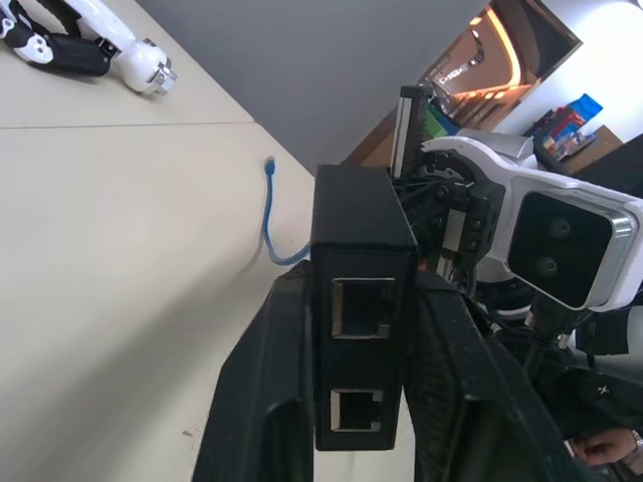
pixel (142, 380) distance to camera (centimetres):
21.3
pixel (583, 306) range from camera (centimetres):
14.8
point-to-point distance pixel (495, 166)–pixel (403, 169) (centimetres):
4.0
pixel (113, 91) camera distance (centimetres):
39.2
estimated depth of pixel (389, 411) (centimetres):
8.8
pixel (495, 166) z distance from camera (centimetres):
17.1
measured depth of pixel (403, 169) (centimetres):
18.1
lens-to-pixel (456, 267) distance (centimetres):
17.5
